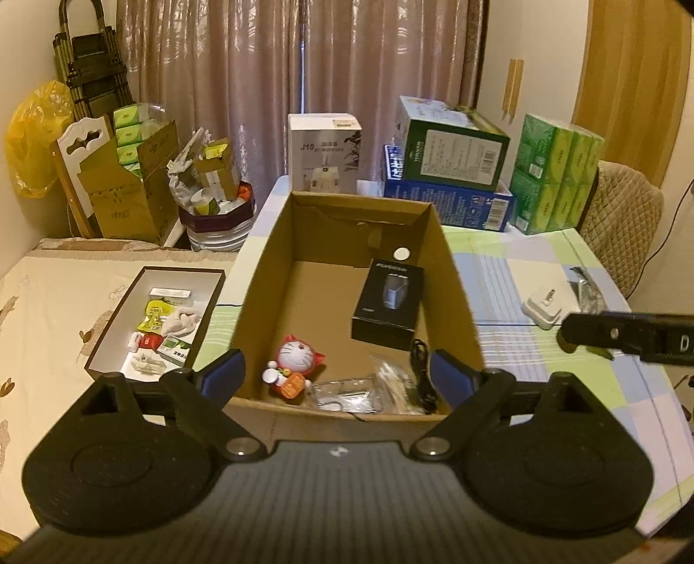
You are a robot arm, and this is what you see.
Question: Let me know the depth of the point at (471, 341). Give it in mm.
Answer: I'd estimate 266 mm.

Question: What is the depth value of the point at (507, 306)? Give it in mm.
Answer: Somewhere near 473 mm.

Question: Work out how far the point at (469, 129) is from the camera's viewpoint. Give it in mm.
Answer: It's roughly 509 mm from the lens.

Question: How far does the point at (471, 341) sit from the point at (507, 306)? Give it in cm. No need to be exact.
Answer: Estimated: 26 cm.

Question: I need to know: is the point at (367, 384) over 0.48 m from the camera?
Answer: No

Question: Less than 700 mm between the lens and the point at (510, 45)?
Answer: No

